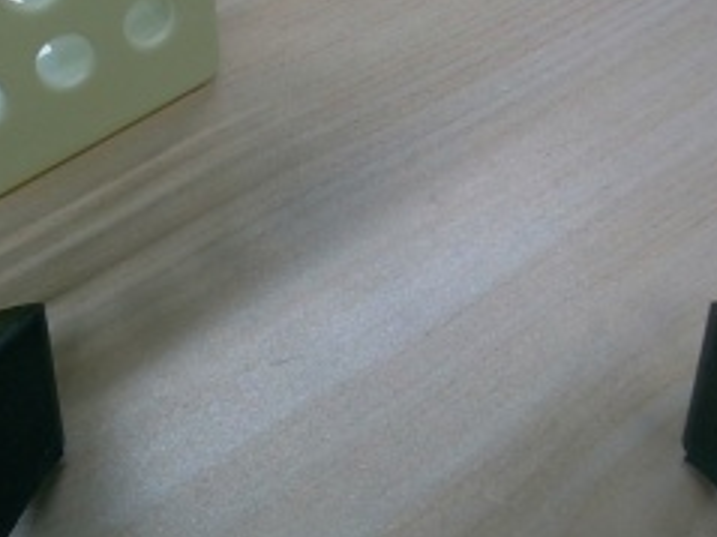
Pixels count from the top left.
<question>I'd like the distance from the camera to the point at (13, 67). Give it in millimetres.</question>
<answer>93</answer>
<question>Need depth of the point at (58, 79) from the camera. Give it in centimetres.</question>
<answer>10.1</answer>
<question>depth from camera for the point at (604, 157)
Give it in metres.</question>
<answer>0.125</answer>
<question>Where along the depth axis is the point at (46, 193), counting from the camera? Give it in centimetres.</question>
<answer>11.3</answer>
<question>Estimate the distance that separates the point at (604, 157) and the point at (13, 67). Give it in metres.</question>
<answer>0.102</answer>
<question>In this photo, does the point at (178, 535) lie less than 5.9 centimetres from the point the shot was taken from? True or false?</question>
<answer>false</answer>
